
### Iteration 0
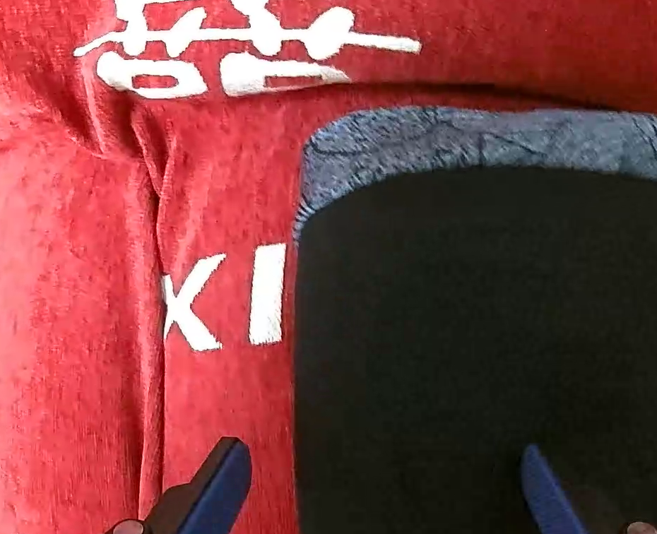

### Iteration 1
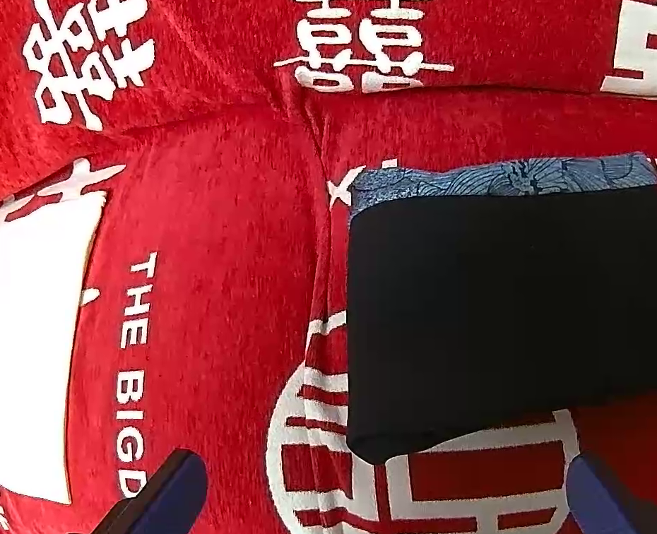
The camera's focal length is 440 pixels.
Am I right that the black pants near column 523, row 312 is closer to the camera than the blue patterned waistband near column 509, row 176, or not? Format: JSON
{"value": true}
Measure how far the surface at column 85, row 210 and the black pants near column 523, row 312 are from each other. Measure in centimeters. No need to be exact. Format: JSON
{"value_cm": 51}
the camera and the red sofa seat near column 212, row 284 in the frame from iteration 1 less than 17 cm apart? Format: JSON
{"value": false}
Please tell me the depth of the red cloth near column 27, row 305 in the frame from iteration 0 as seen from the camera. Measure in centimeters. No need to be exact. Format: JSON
{"value_cm": 22}
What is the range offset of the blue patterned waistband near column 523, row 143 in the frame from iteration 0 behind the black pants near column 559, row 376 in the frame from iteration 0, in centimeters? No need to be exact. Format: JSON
{"value_cm": 2}
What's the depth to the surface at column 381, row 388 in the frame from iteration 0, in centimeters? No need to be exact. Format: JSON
{"value_cm": 11}
